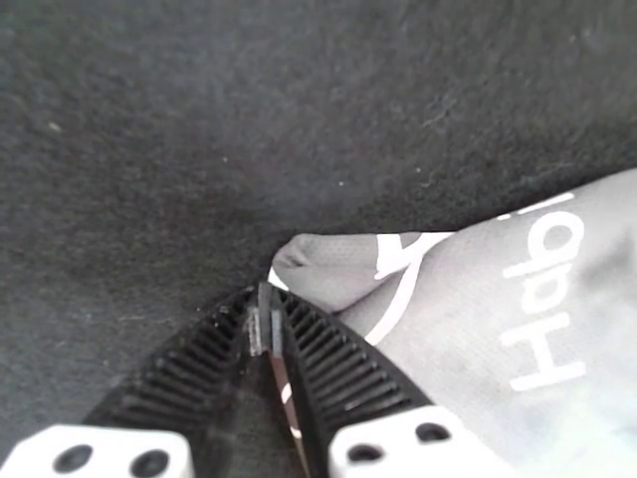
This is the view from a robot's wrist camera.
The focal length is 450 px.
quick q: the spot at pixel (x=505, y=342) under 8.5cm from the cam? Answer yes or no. No
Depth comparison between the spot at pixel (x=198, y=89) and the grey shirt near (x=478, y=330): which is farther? The grey shirt near (x=478, y=330)
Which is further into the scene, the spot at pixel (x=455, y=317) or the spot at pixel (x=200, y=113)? The spot at pixel (x=455, y=317)
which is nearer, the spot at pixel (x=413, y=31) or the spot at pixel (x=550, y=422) The spot at pixel (x=413, y=31)
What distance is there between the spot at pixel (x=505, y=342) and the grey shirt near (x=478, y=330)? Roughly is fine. 1cm
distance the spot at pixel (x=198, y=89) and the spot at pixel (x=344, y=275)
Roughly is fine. 7cm
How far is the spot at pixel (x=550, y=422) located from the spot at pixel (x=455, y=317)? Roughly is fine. 5cm
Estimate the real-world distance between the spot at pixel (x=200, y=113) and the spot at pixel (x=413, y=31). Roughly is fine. 6cm
